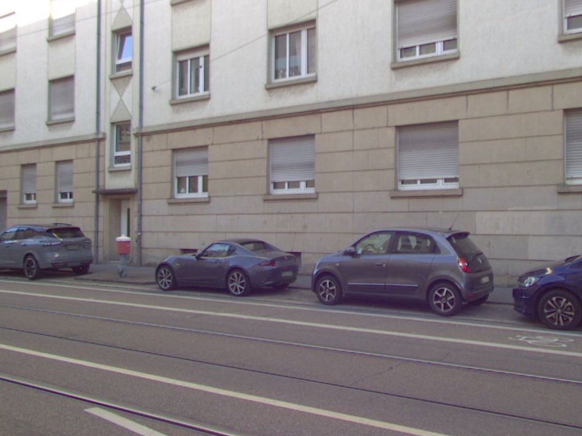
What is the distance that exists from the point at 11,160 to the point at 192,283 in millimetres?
15629

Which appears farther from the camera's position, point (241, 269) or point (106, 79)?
point (106, 79)

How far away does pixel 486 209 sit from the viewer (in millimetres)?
14012

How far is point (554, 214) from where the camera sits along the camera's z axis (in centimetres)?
1309

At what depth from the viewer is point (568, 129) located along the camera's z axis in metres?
13.1

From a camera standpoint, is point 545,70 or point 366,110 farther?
point 366,110

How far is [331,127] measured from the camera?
54.4ft

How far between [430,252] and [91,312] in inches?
241

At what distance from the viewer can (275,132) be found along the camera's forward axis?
17.7 metres

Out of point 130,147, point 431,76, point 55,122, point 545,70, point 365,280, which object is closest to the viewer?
point 365,280

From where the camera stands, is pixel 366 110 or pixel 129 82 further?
pixel 129 82

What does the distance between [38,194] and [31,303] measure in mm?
13790

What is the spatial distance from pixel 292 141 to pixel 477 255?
26.3 ft

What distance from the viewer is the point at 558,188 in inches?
513

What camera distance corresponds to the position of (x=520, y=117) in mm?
13545

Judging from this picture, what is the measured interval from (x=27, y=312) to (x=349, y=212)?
835 cm

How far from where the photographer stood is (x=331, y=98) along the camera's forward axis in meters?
16.6

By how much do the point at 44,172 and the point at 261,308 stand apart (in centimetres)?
1635

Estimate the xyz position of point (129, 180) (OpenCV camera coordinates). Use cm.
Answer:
(-566, -131, 2163)

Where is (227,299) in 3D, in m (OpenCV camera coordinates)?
(-1.40, 1.77, 13.70)

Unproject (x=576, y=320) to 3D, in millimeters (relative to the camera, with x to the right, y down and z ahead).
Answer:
(4413, 1538, 9213)

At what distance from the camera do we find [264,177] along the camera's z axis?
58.9ft

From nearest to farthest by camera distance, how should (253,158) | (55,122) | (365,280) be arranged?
1. (365,280)
2. (253,158)
3. (55,122)
